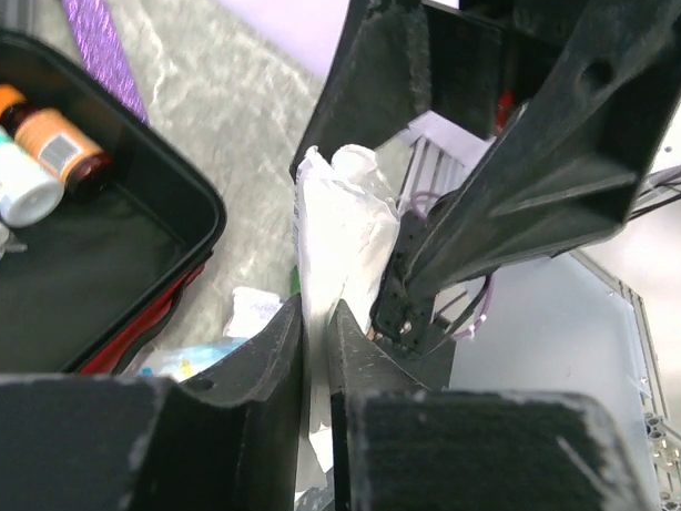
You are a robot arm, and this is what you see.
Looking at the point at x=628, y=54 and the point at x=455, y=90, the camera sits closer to the point at x=628, y=54.
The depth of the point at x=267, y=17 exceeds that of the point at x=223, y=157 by 169 mm.
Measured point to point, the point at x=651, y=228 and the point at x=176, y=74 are 853 mm apart.
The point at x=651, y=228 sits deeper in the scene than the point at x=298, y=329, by 697 mm.
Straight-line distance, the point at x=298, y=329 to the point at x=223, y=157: 397 mm.
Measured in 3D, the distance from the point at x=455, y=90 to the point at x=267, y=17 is 560 mm.
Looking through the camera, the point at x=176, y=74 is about 499 mm away.
